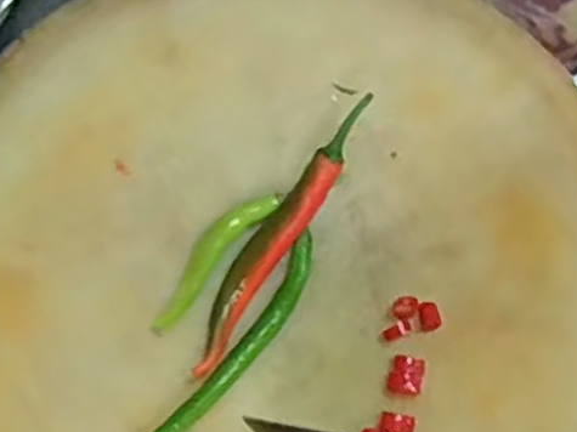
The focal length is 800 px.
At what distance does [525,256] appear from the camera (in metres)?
0.438

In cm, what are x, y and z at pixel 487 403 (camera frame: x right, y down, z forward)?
(10.4, 9.8, 41.7)

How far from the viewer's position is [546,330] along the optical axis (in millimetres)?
425

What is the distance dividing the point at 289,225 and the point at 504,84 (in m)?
0.152

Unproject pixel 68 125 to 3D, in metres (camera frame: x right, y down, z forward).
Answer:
(-0.129, -0.053, 0.476)

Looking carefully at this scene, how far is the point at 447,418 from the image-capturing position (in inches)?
16.30

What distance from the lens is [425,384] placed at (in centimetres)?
42.0

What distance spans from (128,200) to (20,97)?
0.092 metres

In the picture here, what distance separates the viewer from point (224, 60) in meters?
0.487

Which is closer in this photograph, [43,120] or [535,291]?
[535,291]

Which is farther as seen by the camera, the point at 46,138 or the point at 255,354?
the point at 46,138

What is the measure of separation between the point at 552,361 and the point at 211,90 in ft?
0.812

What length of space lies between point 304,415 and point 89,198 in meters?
0.173

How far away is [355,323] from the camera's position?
1.440 ft

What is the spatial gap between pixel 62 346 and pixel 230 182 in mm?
130

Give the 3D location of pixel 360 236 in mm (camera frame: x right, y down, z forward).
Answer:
(41, 11, 456)

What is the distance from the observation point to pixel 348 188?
0.465m

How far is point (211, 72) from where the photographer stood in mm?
486

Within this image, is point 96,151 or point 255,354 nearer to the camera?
point 255,354

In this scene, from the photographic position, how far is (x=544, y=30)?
500mm

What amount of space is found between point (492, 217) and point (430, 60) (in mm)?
103
